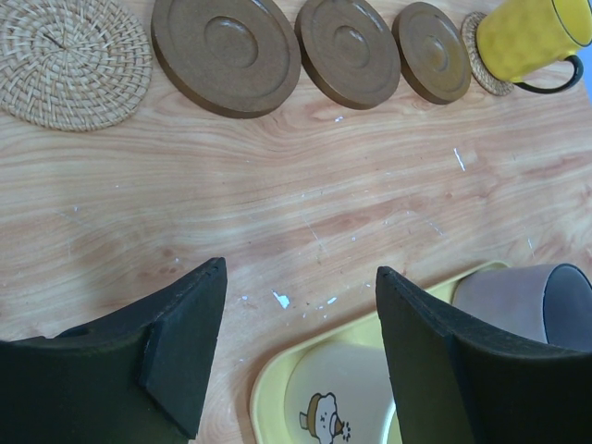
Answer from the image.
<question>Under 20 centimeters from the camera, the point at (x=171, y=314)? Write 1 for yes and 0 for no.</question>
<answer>1</answer>
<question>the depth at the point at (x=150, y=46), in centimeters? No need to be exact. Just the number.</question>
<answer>24</answer>
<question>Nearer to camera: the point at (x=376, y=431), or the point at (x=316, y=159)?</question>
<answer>point at (x=376, y=431)</answer>
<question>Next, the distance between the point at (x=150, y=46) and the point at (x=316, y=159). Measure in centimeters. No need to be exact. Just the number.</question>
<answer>14</answer>
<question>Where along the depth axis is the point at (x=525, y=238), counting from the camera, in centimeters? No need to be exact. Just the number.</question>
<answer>42</answer>
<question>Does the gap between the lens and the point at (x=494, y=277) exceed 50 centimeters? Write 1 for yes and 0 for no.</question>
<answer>0</answer>
